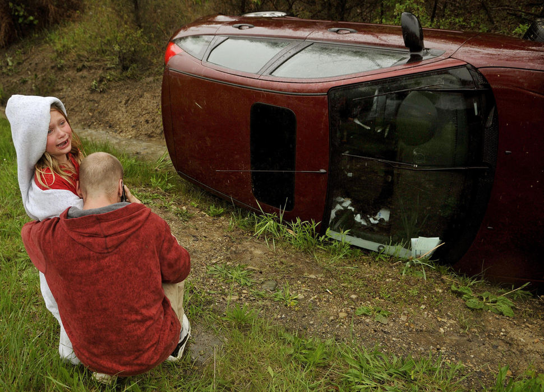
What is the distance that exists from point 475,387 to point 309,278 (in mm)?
1226

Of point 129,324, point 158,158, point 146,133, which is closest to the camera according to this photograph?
point 129,324

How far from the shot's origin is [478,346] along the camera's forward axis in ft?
8.51

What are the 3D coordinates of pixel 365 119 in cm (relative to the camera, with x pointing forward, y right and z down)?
(297, 61, -51)

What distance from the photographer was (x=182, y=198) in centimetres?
442

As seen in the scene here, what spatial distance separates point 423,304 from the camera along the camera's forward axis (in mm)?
2918

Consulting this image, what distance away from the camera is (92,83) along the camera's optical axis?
22.9 feet

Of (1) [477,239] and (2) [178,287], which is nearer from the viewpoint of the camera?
(2) [178,287]

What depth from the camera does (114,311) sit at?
1.88 meters

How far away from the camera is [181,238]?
3.65 metres

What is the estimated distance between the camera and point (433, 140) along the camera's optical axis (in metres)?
2.80

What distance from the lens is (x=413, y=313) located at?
2.84 metres

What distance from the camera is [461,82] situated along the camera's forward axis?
8.82 feet

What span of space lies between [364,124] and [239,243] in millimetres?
1398

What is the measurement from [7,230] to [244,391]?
2545 mm

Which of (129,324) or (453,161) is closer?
(129,324)

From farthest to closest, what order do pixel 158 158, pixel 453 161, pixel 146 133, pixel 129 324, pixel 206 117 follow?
pixel 146 133, pixel 158 158, pixel 206 117, pixel 453 161, pixel 129 324

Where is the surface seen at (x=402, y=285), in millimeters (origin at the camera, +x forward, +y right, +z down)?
(3057, 885, 604)

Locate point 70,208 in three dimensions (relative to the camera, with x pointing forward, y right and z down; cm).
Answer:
(190, -85, 5)

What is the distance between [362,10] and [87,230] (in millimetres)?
5910

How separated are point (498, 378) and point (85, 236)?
6.84ft

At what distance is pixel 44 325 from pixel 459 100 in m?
2.79

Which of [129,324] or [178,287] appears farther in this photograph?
[178,287]
